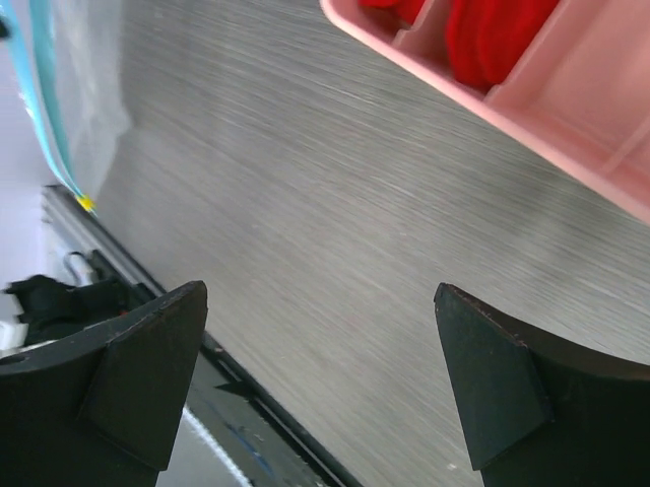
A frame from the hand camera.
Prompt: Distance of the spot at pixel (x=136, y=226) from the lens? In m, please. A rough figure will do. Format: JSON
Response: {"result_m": 0.57}

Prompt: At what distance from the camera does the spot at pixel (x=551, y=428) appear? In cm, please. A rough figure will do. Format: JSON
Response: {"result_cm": 7}

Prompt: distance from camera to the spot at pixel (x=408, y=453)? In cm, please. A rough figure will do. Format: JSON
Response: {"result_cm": 35}

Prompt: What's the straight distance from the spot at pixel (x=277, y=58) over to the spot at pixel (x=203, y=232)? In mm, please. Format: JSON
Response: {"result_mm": 219}

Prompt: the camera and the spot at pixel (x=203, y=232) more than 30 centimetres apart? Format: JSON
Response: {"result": true}

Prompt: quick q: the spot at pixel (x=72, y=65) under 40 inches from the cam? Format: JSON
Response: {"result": true}

